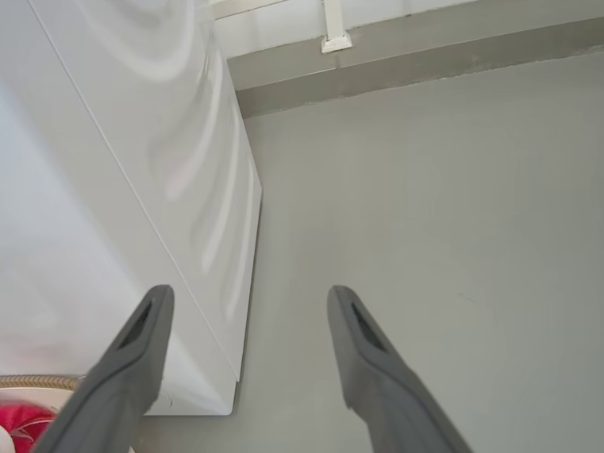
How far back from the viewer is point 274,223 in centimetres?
72.3

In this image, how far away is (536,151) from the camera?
0.76m

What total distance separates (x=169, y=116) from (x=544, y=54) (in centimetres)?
96.2

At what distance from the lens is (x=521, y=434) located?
0.41 metres

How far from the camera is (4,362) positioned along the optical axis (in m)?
0.35

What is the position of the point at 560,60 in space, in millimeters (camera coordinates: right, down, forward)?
(582, -374, 1007)

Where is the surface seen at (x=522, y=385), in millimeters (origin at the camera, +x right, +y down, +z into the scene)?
(238, 174, 445)

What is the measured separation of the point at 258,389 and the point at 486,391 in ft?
0.85

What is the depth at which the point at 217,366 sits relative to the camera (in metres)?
0.41

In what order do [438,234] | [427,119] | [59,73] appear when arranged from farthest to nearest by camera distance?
[427,119] → [438,234] → [59,73]

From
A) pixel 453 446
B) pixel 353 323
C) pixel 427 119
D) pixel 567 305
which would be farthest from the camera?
pixel 427 119

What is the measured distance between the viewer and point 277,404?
460mm

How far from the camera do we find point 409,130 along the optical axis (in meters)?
0.89

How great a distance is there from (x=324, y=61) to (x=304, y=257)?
625 millimetres

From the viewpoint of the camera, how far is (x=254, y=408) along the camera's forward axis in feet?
1.51

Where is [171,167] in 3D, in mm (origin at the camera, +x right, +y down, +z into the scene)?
(-122, -56, 357)

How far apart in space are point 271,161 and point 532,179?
0.49 metres

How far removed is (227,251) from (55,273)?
0.26m

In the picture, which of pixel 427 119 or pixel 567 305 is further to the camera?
pixel 427 119

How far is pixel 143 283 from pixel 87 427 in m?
0.23

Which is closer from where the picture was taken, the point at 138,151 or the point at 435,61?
the point at 138,151

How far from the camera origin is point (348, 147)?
880mm

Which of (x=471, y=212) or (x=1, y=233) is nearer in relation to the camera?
(x=1, y=233)
